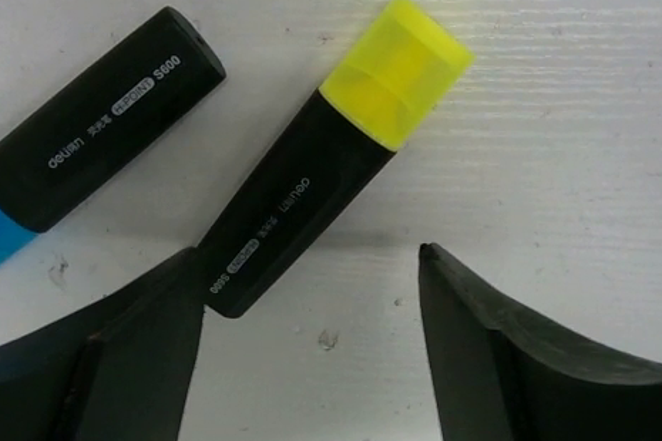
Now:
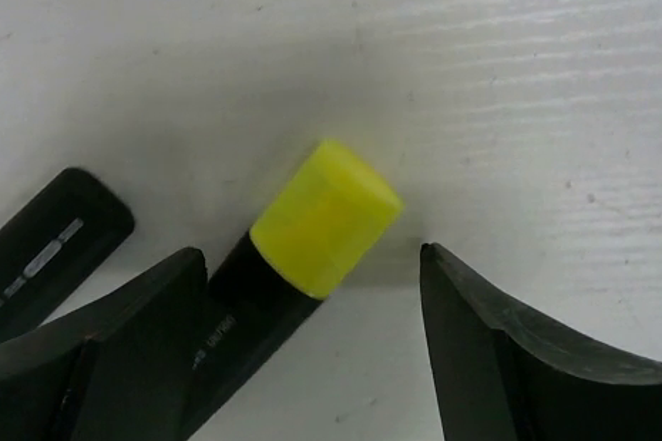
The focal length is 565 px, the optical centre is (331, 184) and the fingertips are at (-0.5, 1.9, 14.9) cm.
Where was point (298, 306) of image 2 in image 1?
[369, 160]
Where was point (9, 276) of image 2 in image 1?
[93, 116]
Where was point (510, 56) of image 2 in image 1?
out of view
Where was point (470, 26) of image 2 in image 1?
out of view
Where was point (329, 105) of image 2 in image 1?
out of view
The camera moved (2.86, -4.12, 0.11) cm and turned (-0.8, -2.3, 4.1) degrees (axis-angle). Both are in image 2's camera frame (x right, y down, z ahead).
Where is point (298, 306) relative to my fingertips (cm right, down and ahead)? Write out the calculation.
Same point in image 1: (369, 160)
Lens distortion: small
Without the rotation = (369, 160) rotated by (0.8, 2.3, -4.1) degrees = (390, 149)
Disparity in y = 149 - 306 = -157 px
Pixels from centre = 149 - 184 = -35 px
Depth = (focal length * move down - pixels from centre * move ahead) / disparity = (565 * (-4.12) - (-35) * 0.11) / (-157) = (-2327.8 - (-3.85)) / (-157) = -2323.95 / (-157) = 14.8 cm
Right of the camera = (x - centre x) * depth / focal length = (298 - 331) * 14.8 / 565 = -0.9 cm
Down from the camera = (y - centre y) * depth / focal length = (306 - 184) * 14.8 / 565 = 3.2 cm
Offset = (right, down, depth) - fingertips = (-0.9, 3.2, 14.8) - (-0.5, 1.9, 14.9) = (-0.4, 1.3, -0.1) cm
Would the fingertips close on that exact spot? yes
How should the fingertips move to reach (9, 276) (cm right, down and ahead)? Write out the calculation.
Same point in image 1: (93, 116)
Lens distortion: small
Without the rotation = (93, 116) rotated by (0.8, 2.3, -4.1) degrees = (114, 125)
Disparity in y = 125 - 276 = -151 px
Pixels from centre = 125 - 184 = -59 px
Depth = (focal length * move down - pixels from centre * move ahead) / disparity = (565 * (-4.12) - (-59) * 0.11) / (-151) = (-2327.8 - (-6.49)) / (-151) = -2321.31 / (-151) = 15.4 cm
Right of the camera = (x - centre x) * depth / focal length = (9 - 331) * 15.4 / 565 = -8.8 cm
Down from the camera = (y - centre y) * depth / focal length = (276 - 184) * 15.4 / 565 = 2.5 cm
Offset = (right, down, depth) - fingertips = (-8.8, 2.5, 15.4) - (-0.5, 1.9, 14.9) = (-8.3, 0.6, 0.5) cm
Would the fingertips close on that exact spot? no
